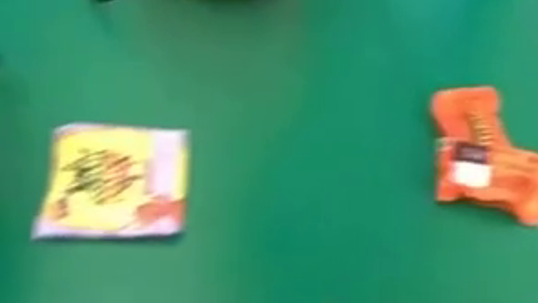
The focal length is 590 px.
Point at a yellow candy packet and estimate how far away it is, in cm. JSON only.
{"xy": [117, 192], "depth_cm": 36.8}
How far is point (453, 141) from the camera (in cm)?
43.1
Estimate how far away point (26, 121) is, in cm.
38.1
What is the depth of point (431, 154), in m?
0.456
